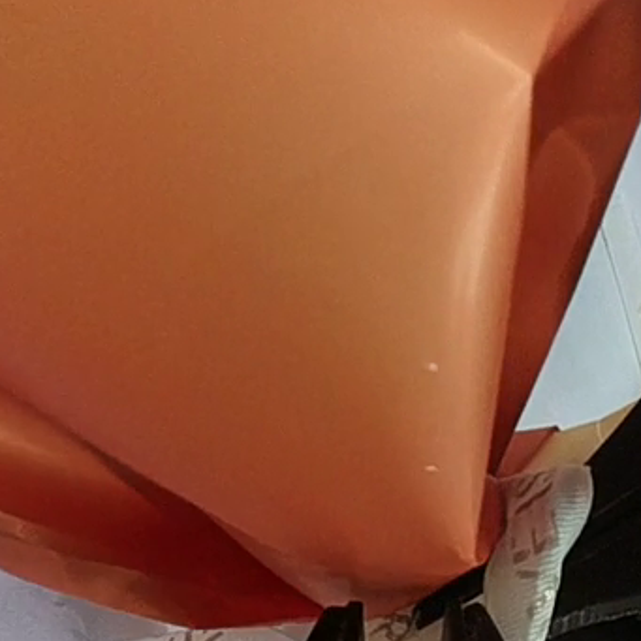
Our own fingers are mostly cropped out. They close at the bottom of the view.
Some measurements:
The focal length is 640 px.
### what depth is the lettered ribbon @ (542,549) at
Measure in millimeters.
99

### To aim at the lettered ribbon @ (542,549), where should the TCP go, across and up or down? Measure in millimeters. Count right and up as positive.
(21, 8)

